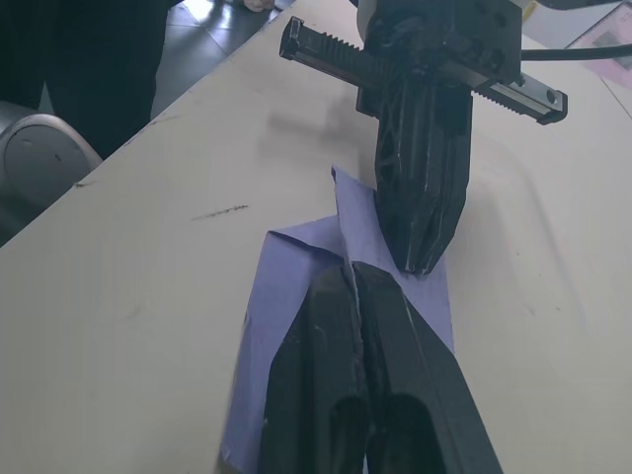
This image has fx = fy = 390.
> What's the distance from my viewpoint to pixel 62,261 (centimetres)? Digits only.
10.9
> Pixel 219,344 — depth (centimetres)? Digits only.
11.4
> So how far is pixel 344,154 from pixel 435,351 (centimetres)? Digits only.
13.9
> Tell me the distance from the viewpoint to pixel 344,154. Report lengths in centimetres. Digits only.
19.2
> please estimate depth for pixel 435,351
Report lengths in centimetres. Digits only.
6.6
